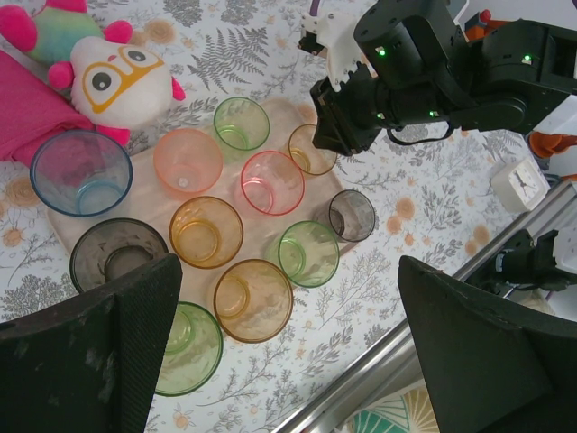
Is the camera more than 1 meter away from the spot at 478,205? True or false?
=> False.
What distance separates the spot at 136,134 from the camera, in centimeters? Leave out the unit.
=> 48.2
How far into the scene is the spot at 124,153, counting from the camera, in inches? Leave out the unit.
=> 13.2
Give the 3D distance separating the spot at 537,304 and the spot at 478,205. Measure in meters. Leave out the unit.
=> 0.203
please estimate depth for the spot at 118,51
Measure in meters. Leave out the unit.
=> 0.417
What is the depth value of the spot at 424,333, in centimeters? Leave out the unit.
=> 11.9
